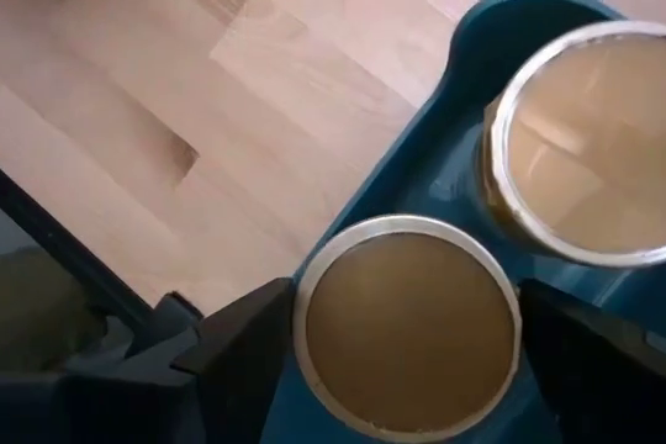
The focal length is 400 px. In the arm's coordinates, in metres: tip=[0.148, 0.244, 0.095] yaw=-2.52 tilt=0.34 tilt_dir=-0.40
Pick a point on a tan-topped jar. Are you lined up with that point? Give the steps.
Tan-topped jar: pixel (408, 326)
Where the gripper would land: (406, 291)
Error right in the image ≈ 0.002 m
Error up in the image ≈ -0.006 m
Image right, in the arm's axes = (cos(yaw), sin(yaw)) = (cos(-2.52), sin(-2.52)) = (-0.813, -0.582)
Image up, in the arm's axes = (-sin(yaw), cos(yaw)) = (0.582, -0.813)
Move = error right × image right + error up × image up = 0.002 × (-0.813, -0.582) + (-0.006) × (0.582, -0.813) = (-0.005, 0.004) m
Goal = tip + move = (0.148, 0.244) + (-0.005, 0.004) = (0.143, 0.248) m
Distance to move = √((-0.005)² + 0.004²) = 0.006 m
Lined up (within 0.02 m)? 0.006 < 0.02, so yes
